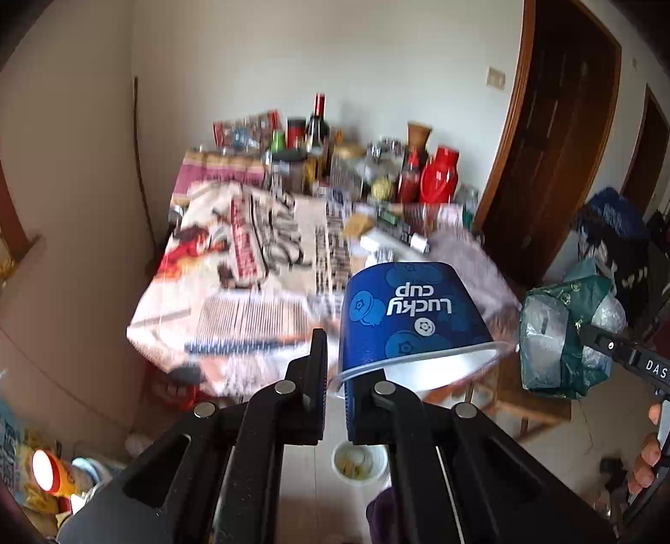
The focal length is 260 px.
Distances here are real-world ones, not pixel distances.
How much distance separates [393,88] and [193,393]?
1.305 m

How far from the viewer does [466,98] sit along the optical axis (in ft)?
2.470

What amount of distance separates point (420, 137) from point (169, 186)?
0.978 meters

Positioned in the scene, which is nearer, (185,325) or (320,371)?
(320,371)

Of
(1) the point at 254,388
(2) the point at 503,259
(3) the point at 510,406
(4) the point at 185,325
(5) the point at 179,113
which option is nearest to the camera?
(4) the point at 185,325

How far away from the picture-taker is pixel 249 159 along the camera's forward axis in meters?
0.668

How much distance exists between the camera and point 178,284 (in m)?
0.435

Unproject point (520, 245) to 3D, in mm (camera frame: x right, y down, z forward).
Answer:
(1417, -202, 1627)

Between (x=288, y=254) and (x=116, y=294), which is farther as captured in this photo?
(x=116, y=294)

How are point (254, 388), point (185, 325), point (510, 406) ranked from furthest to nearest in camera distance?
point (510, 406)
point (254, 388)
point (185, 325)

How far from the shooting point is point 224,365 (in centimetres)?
40.1

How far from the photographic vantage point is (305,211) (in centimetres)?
64.8

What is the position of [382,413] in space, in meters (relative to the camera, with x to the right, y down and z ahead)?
(0.014, 0.043, 0.070)

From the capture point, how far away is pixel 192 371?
421mm

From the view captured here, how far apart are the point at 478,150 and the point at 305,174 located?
2.495ft

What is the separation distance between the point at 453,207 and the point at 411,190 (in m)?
0.132

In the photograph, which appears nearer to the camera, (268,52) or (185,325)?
(185,325)

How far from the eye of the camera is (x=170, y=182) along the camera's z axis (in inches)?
35.12

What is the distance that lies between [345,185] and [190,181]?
425 mm

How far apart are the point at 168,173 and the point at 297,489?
1.330m

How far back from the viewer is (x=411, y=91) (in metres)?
0.754

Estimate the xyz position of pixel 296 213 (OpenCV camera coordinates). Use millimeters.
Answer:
(-97, -147, 642)

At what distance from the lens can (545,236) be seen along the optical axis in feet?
4.541
